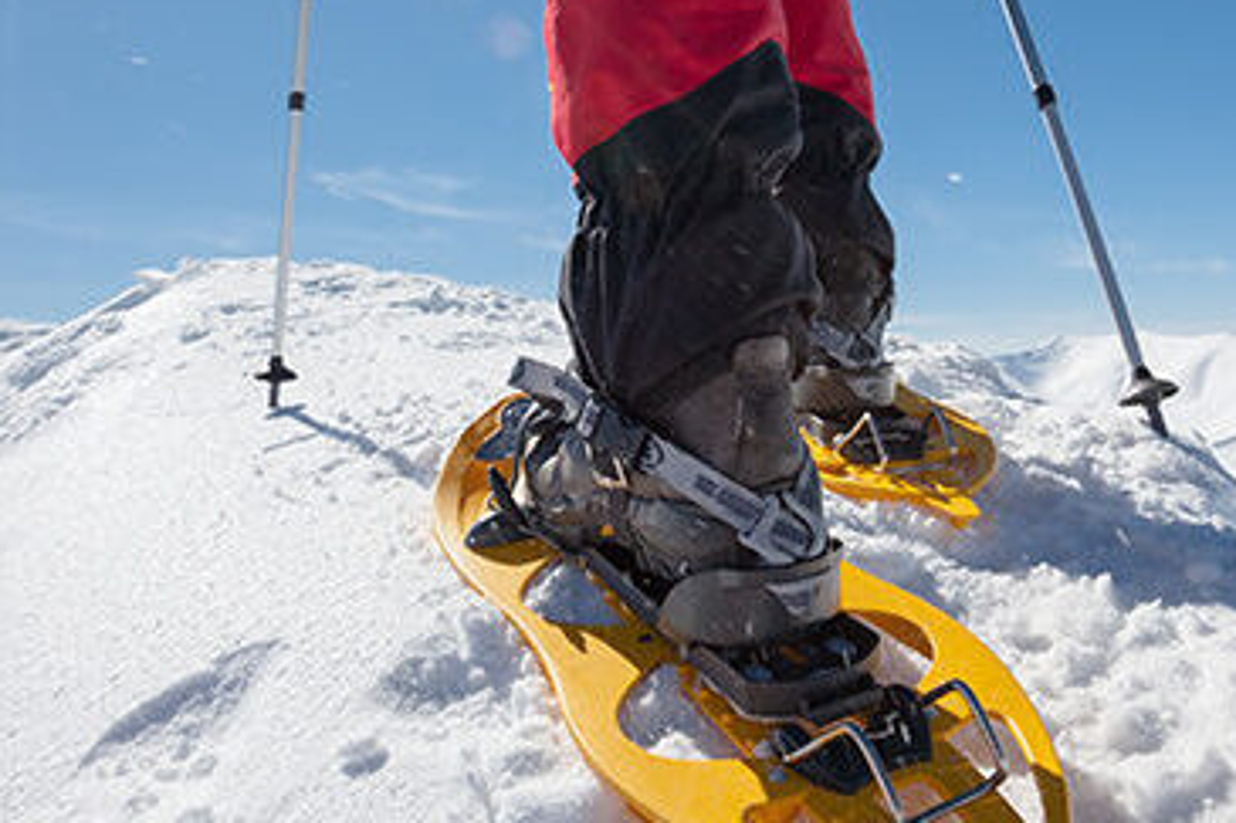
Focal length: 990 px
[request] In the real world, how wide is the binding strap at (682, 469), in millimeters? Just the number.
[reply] 23
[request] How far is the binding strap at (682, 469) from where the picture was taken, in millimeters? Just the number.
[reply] 593
